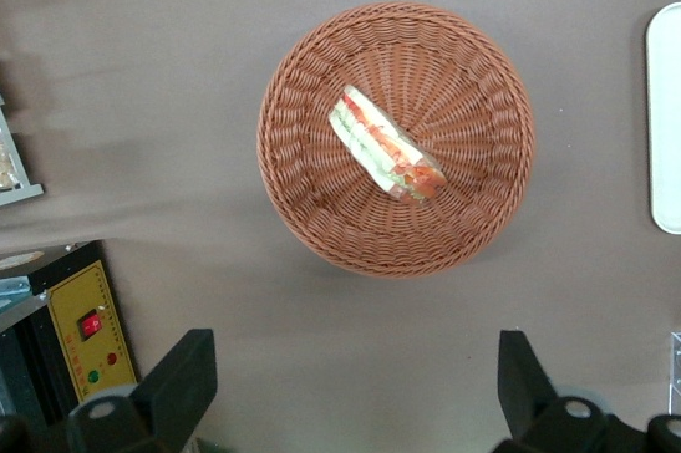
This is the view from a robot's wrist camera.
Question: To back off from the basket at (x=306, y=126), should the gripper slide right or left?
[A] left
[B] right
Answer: [B] right

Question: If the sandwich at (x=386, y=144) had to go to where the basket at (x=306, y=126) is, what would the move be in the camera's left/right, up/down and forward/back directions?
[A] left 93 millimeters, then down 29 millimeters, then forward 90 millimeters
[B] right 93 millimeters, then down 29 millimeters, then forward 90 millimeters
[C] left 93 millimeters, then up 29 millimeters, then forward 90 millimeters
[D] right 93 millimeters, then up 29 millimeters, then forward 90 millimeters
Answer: [C] left 93 millimeters, then up 29 millimeters, then forward 90 millimeters

